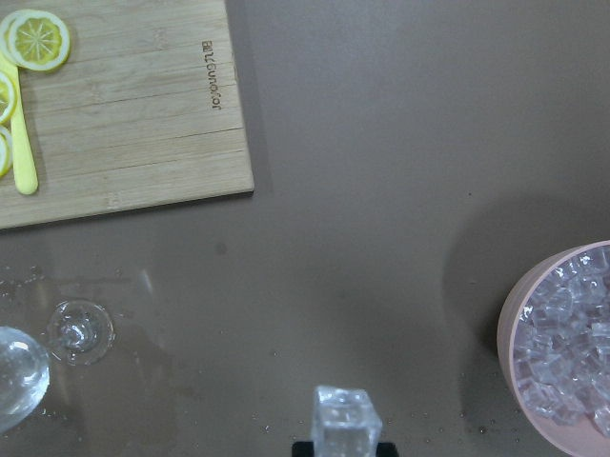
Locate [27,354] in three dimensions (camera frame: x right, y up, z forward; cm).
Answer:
(-20.7, -9.5, 32.6)

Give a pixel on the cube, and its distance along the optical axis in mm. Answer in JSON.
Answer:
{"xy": [345, 419], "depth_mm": 154}

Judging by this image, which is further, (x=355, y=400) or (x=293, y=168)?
(x=293, y=168)

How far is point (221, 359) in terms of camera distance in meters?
0.470

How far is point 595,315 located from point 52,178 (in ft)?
1.811

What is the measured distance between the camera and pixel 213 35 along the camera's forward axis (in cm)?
44.4

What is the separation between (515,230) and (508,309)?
4.07 inches

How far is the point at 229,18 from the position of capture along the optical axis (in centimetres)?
45.9

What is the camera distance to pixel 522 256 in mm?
470

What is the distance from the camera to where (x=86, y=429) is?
0.470 m

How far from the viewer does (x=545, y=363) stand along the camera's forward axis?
0.422m

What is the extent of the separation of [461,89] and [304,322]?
297mm

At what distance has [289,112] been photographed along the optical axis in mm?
463

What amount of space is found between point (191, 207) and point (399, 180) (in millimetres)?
222

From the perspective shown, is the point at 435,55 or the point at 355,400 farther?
the point at 435,55

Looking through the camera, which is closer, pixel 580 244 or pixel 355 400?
pixel 355 400

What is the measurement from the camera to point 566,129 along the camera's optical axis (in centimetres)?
46.7

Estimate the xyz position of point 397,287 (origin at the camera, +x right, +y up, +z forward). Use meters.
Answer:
(0.098, -0.064, 0.469)
